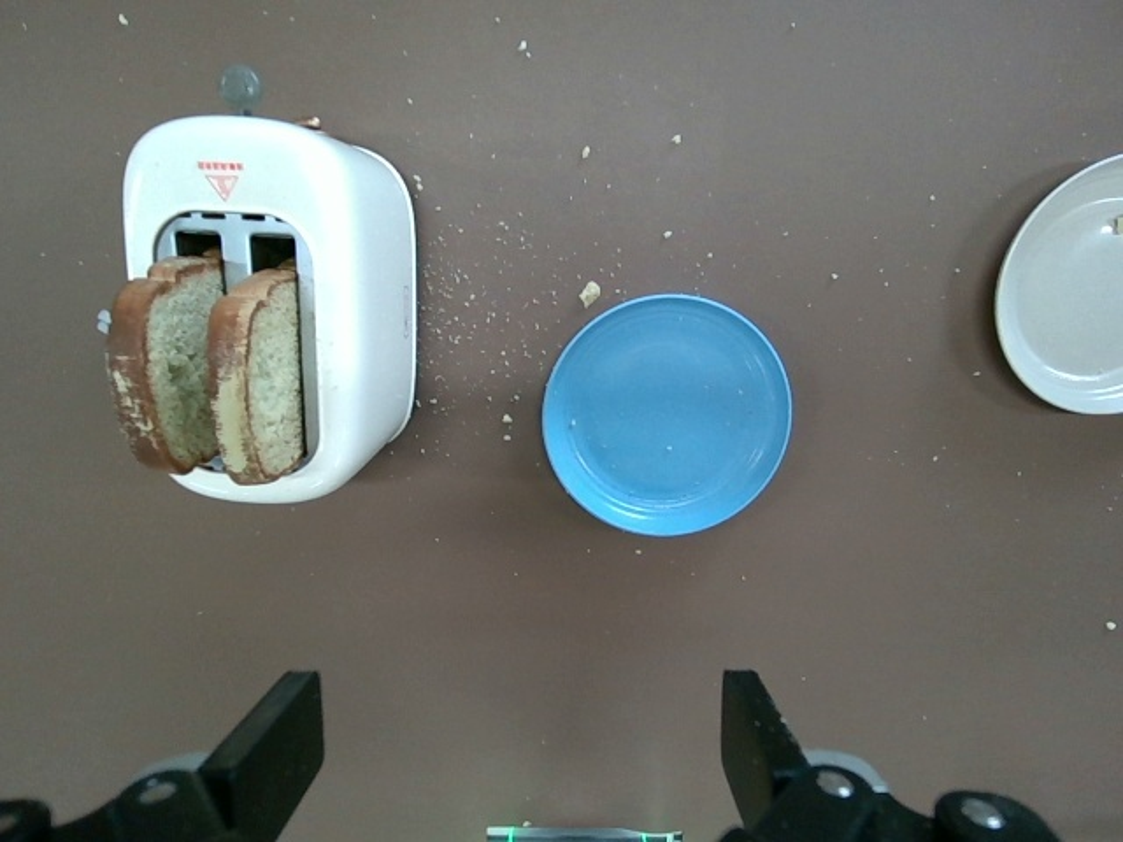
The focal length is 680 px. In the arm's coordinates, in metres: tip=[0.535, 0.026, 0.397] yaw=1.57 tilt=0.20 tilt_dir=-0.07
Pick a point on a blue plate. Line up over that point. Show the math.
Blue plate: pixel (669, 395)
Spot straight below the gripper: (559, 370)
Gap right in the image: about 0.088 m
Gap up in the image: about -0.025 m
Image right, in the arm's axes = (cos(yaw), sin(yaw)) = (cos(1.57), sin(1.57)) = (0.001, 1.000)
Image up, in the arm's axes = (-sin(yaw), cos(yaw)) = (-1.000, 0.001)
Move = gap right * image right + gap up * image up = 0.088 * (0.001, 1.000) + (-0.025) * (-1.000, 0.001) = (0.025, 0.088) m
New position = tip + move = (0.535, 0.026) + (0.025, 0.088) = (0.560, 0.114) m
Distance to move = sqrt(0.025^2 + 0.088^2) = 0.091 m
Lined up before moving (within 0.02 m)? 0.091 >= 0.02, so no
